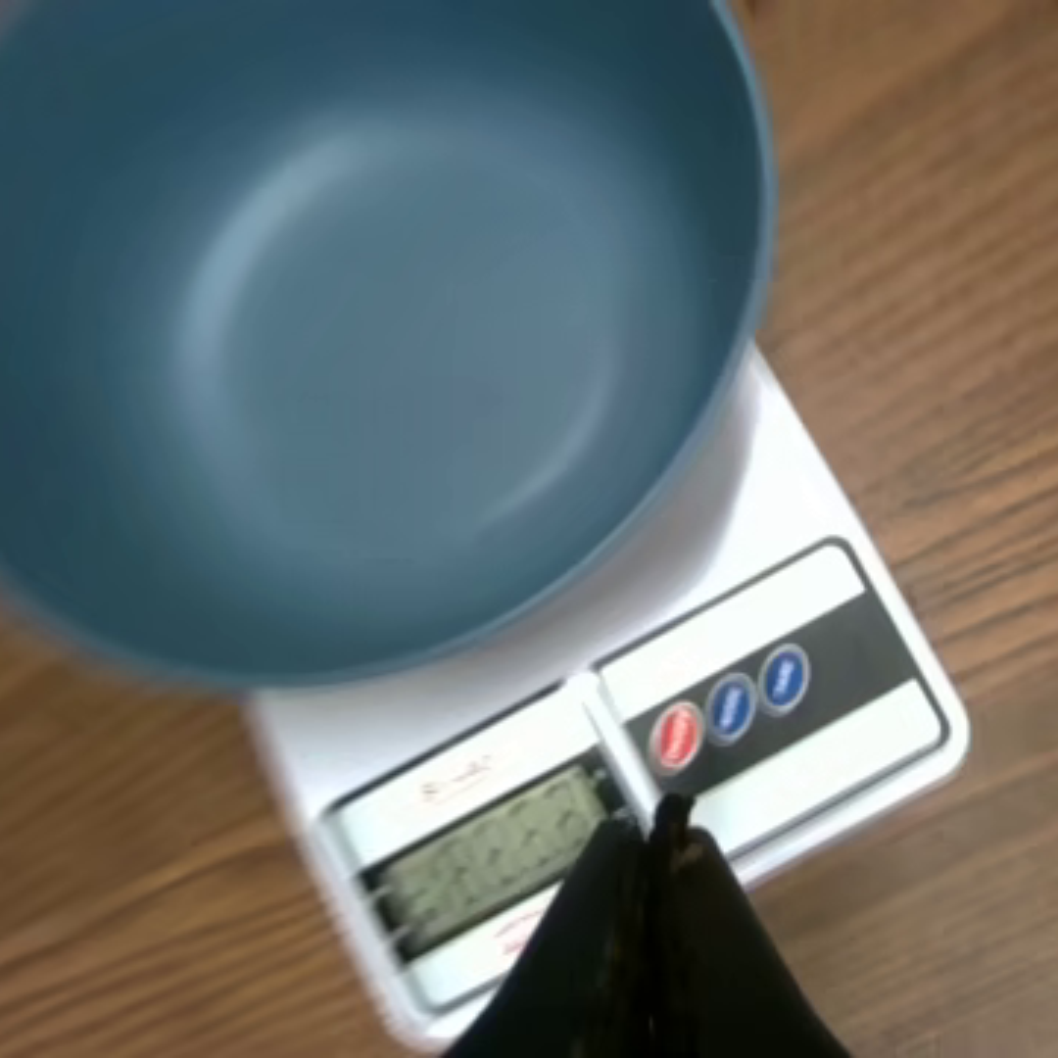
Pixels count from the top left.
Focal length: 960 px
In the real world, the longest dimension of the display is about 0.057m.
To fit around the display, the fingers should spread 0.021m.
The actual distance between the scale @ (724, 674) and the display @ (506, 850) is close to 0.066m.
